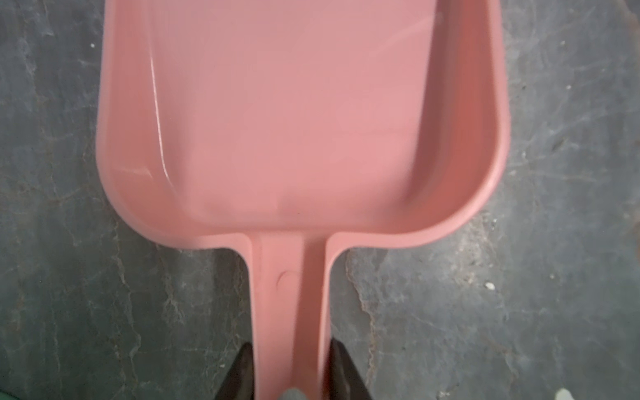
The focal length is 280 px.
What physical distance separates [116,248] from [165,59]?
87 mm

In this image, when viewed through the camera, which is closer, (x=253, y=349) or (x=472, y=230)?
(x=253, y=349)

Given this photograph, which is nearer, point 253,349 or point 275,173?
point 253,349

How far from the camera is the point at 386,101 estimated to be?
122mm

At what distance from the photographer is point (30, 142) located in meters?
0.122

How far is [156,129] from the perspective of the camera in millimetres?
119

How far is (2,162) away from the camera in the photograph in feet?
0.401

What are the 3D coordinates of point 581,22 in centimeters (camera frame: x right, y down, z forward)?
(10.3, -6.6, 11.9)

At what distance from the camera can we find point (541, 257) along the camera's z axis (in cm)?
12.6

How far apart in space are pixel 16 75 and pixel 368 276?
0.190m

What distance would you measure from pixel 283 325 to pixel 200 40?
0.380 ft

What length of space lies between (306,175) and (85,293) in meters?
0.123

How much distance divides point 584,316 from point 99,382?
227mm

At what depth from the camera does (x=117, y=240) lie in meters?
0.126

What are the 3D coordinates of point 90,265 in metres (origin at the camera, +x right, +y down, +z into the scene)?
(-0.114, 0.030, 0.126)

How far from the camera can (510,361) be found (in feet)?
0.426

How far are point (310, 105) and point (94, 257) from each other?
4.93 inches

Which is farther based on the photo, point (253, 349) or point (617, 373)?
point (617, 373)

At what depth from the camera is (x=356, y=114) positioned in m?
0.122

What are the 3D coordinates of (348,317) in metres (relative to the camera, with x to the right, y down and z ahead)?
(0.012, 0.050, 0.128)

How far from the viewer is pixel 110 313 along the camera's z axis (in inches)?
5.05
